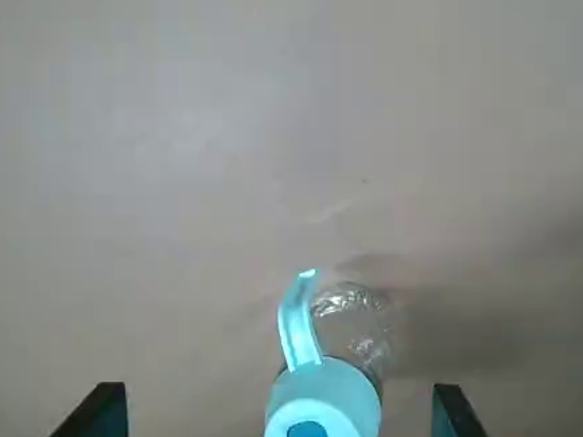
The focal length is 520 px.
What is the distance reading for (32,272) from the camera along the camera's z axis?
19.93 inches

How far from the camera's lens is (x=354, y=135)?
434 mm

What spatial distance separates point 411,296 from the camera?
444mm

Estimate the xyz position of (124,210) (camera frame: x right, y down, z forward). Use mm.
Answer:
(-151, -7, 480)

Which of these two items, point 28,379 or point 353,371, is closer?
point 353,371

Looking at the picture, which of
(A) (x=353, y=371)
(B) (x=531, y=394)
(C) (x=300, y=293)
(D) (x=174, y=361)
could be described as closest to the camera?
(A) (x=353, y=371)

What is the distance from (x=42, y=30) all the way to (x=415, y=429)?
487 mm

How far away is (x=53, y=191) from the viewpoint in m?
0.490

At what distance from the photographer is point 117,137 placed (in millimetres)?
472

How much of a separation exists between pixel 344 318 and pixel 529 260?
0.163 metres

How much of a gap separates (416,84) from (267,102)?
124 mm

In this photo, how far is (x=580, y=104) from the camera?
400 mm

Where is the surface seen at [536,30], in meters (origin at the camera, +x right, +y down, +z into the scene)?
(0.191, -0.147, 0.399)

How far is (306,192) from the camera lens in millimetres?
448

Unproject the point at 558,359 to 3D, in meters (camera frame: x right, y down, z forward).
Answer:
(0.225, 0.120, 0.430)

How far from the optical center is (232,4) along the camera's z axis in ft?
1.435

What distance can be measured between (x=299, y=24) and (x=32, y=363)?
41.1 centimetres

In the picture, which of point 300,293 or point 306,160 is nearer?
point 300,293

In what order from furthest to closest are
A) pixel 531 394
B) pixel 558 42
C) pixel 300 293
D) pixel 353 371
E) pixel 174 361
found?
1. pixel 174 361
2. pixel 531 394
3. pixel 558 42
4. pixel 300 293
5. pixel 353 371

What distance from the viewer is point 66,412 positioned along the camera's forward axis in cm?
52.2

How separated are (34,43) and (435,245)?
39.6 centimetres

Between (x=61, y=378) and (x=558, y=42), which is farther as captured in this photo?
(x=61, y=378)

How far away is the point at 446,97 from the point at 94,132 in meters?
0.307
